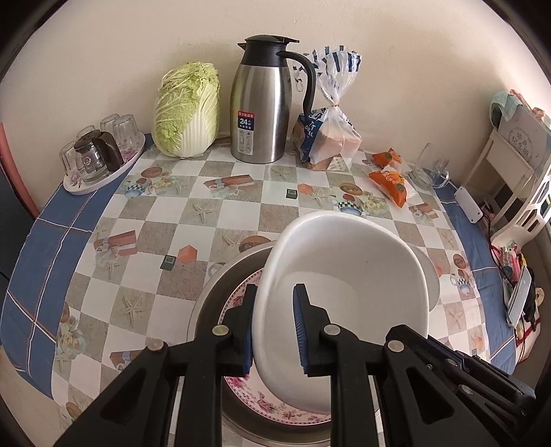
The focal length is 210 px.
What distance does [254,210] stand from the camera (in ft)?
1.164

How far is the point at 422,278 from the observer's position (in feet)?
0.371

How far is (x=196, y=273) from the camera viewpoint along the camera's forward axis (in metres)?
0.277

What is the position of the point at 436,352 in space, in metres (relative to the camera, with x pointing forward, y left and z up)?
(0.076, -0.088, -0.063)

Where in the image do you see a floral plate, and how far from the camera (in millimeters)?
(272, 406), 153 millimeters

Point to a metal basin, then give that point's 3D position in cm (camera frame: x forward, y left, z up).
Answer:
(220,285), at (21.1, 5.6, -5.1)

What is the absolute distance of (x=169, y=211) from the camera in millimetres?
336

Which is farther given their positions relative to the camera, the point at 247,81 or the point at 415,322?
the point at 247,81

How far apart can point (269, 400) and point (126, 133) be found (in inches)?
24.70

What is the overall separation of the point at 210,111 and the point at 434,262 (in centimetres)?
53.4

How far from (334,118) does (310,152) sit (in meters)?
0.090

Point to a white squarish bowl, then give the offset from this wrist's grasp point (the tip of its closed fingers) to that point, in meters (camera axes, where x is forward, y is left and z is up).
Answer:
[344,275], offset (0.021, -0.053, 0.005)

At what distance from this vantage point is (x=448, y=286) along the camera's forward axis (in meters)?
0.299

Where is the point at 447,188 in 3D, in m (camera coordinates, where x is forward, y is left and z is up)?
(0.493, -0.551, 0.153)

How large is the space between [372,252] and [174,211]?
320 millimetres

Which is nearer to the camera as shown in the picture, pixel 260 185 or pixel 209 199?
pixel 209 199

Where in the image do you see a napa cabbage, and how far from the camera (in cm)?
(189,110), 31.9 cm

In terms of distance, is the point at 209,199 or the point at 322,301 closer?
the point at 322,301

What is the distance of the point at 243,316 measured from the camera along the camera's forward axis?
0.290 ft

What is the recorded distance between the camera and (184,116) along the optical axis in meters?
0.324

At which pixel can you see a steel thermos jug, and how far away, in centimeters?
[265,113], 35.4 centimeters

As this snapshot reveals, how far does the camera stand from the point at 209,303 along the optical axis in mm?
198

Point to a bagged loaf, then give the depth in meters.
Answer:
[327, 138], 0.362 meters
